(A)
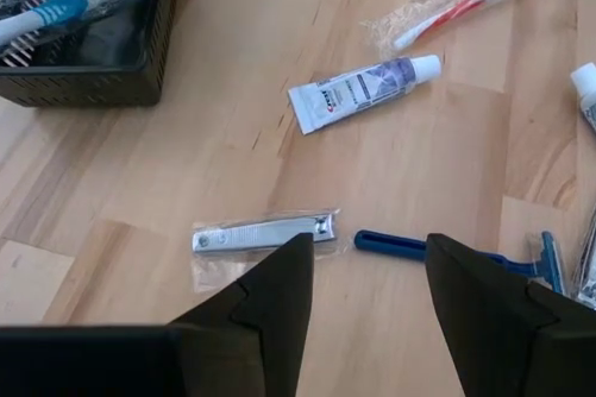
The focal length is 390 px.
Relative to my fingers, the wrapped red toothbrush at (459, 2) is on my right.
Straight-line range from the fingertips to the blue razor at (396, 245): 11 centimeters.
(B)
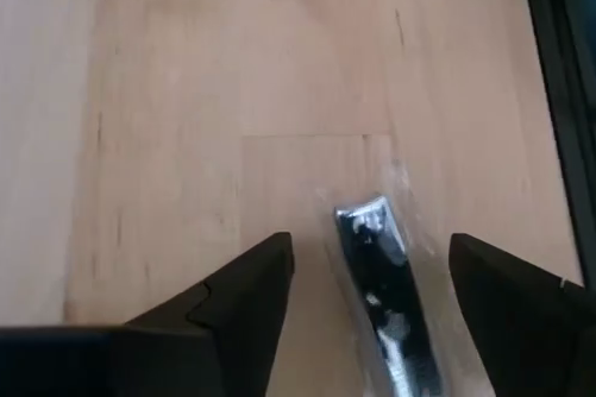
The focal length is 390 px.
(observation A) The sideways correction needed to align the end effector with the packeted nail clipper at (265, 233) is 5 centimeters left.
